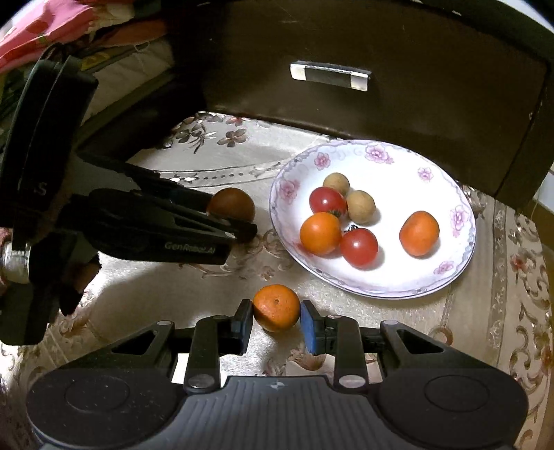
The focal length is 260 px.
From this photo, how wide is the dark red tomato at (x=358, y=244) in centimetres? No need to be exact. Around 3 cm.
Which one is closer up, the white floral plate or the dark red tomato at (x=358, y=244)? The dark red tomato.
depth of the small orange fruit at (x=320, y=230)
(Unit: centimetres) No need to be exact. Around 18 cm.
how wide would u say the small orange fruit at (x=320, y=230) is
(Unit: centimetres) No need to be exact. Around 3 cm.
